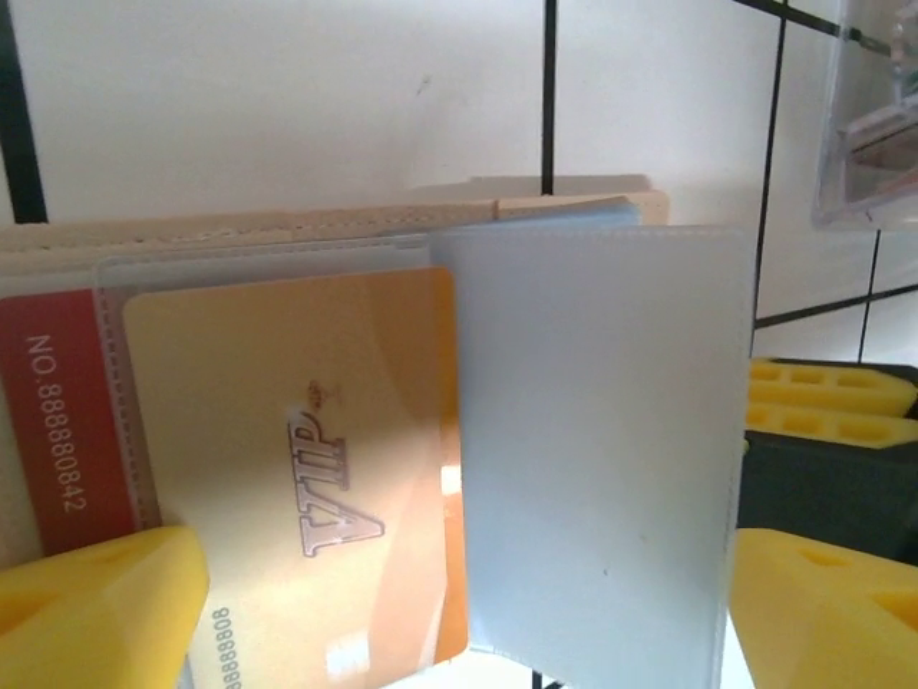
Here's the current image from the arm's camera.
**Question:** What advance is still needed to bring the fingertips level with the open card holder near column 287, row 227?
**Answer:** 3.0 cm

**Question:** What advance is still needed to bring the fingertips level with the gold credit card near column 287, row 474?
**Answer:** 0.8 cm

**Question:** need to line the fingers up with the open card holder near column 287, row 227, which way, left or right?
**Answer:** left

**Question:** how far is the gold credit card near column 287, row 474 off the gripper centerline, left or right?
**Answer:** left by 3.0 cm

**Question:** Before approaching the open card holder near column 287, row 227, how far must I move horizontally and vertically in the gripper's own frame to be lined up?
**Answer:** left by 3.1 cm / up by 4.7 cm

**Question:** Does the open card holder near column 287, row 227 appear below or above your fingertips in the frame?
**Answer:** above

